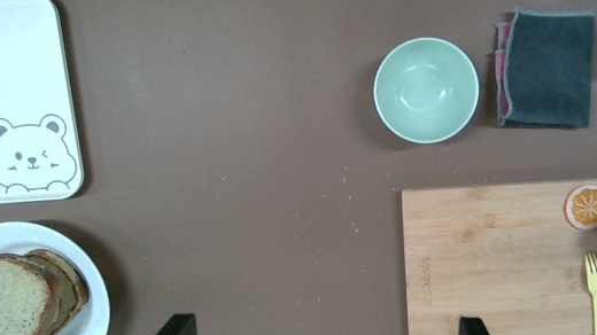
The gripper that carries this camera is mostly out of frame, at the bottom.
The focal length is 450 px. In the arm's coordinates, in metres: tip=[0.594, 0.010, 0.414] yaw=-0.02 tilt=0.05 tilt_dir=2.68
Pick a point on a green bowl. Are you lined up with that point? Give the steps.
Green bowl: at (425, 86)
Going straight down, the gripper lands at: (362, 180)
Gap right in the image: about 0.079 m
Gap up in the image: about 0.119 m
Image right, in the arm's axes = (cos(yaw), sin(yaw)) = (cos(-0.02), sin(-0.02)) = (1.000, -0.020)
Image up, in the arm's axes = (-sin(yaw), cos(yaw)) = (0.020, 1.000)
Move = gap right * image right + gap up * image up = 0.079 * (1.000, -0.020) + 0.119 * (0.020, 1.000) = (0.081, 0.117) m
Goal = tip + move = (0.594, 0.010) + (0.081, 0.117) = (0.675, 0.127) m
Distance to move = sqrt(0.081^2 + 0.117^2) = 0.142 m
Lined up (within 0.02 m)? 0.142 >= 0.02, so no
